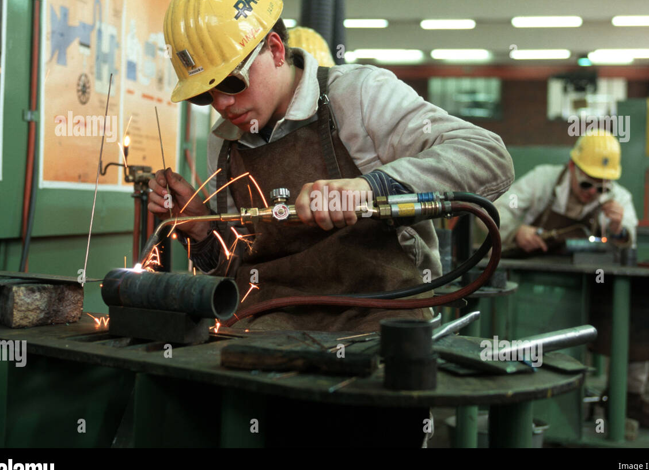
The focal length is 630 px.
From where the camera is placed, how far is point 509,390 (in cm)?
100

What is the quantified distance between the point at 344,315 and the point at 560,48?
10679 millimetres

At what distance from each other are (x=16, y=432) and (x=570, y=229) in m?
3.71

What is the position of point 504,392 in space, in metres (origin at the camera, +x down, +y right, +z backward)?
(0.25, 0.29, -0.99)

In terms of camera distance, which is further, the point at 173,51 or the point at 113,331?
the point at 173,51

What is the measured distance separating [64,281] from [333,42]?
8.73 ft

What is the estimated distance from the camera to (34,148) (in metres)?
2.12

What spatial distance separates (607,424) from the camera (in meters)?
3.49

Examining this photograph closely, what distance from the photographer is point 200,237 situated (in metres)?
2.02

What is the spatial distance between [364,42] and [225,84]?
395 inches

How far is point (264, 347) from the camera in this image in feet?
3.68

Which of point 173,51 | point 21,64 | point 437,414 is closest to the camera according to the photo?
point 173,51

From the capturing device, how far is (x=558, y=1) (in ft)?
30.0

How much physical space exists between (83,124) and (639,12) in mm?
9408

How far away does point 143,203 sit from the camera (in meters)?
2.32

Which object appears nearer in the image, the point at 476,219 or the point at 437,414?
the point at 437,414

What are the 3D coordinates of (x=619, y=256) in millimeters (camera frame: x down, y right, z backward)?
(126, 1760, -3701)

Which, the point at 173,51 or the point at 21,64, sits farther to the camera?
the point at 21,64

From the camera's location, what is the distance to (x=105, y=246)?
2644 millimetres

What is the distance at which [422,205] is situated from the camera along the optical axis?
1.41 meters

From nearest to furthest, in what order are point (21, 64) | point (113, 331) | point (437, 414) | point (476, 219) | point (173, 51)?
point (113, 331)
point (173, 51)
point (21, 64)
point (437, 414)
point (476, 219)

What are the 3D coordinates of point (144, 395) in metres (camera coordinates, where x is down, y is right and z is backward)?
(0.29, -0.33, -1.17)

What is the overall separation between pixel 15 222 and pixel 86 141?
47 cm
